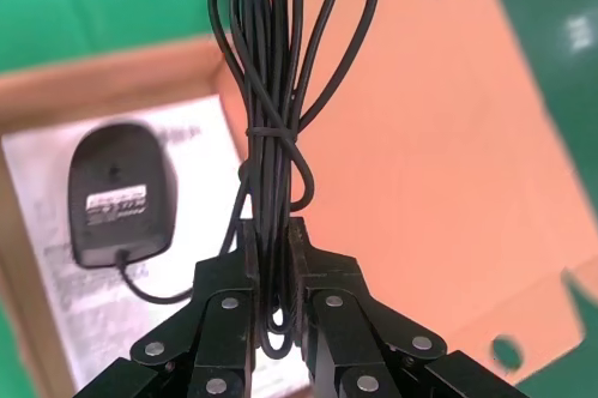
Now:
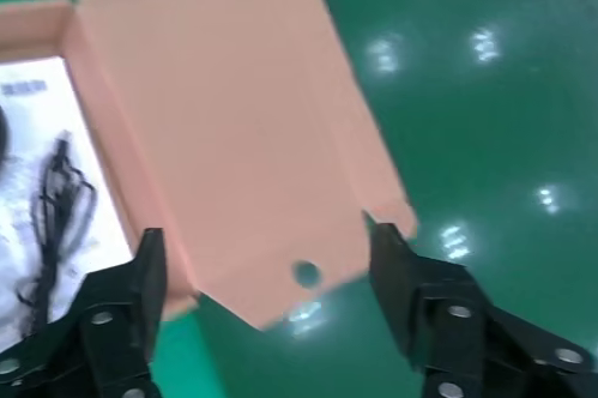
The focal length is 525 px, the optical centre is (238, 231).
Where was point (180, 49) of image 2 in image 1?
[353, 86]
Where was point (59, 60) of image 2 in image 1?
[214, 99]
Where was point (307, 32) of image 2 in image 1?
[491, 58]
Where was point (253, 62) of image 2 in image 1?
[433, 97]
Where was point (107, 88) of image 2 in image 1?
hidden
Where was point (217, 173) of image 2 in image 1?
[398, 231]
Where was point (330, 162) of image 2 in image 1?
[523, 213]
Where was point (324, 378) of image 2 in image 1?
out of view
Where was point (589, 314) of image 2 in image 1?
out of view
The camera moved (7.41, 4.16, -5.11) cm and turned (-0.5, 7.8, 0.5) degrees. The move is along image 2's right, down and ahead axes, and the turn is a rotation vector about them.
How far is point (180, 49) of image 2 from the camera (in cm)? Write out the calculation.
In image 1: (353, 86)
Lens distortion: small
Without the rotation = (353, 86) rotated by (0.5, -7.8, -0.5) degrees = (279, 83)
Shift in x = 279 − 180 = 99 px
Pixels from centre = 279 − 238 = 41 px
Depth = (focal length × move right − pixels from centre × move ahead) / shift = (525 × 7.41 − 41 × (-5.11)) / 99 = (3890.25 − (-209.51)) / 99 = 4099.76 / 99 = 41.4 cm
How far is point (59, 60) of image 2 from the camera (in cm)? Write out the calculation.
In image 1: (214, 99)
Lens distortion: small
Without the rotation = (214, 99) rotated by (0.5, -7.8, -0.5) degrees = (140, 93)
Shift in x = 140 − 59 = 81 px
Pixels from centre = 140 − 238 = -98 px
Depth = (focal length × move right − pixels from centre × move ahead) / shift = (525 × 7.41 − (-98) × (-5.11)) / 81 = (3890.25 − 500.78) / 81 = 3389.47 / 81 = 41.8 cm
